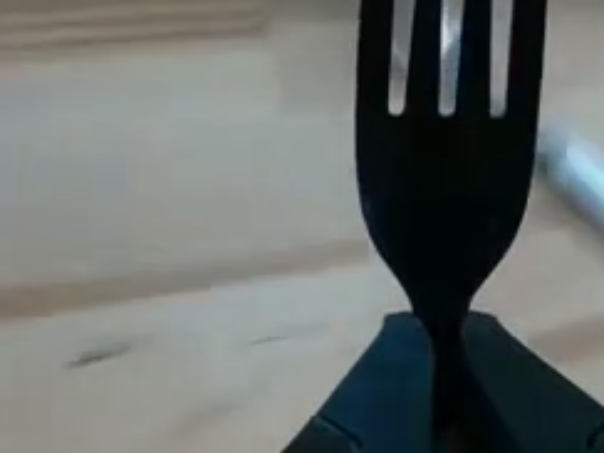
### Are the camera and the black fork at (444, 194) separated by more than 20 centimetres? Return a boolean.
false

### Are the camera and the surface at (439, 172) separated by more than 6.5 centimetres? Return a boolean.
true

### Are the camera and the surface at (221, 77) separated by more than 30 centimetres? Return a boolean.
false

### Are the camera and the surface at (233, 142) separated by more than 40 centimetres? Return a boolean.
false

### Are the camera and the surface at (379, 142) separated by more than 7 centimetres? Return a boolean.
true

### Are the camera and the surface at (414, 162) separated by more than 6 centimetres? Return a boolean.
true

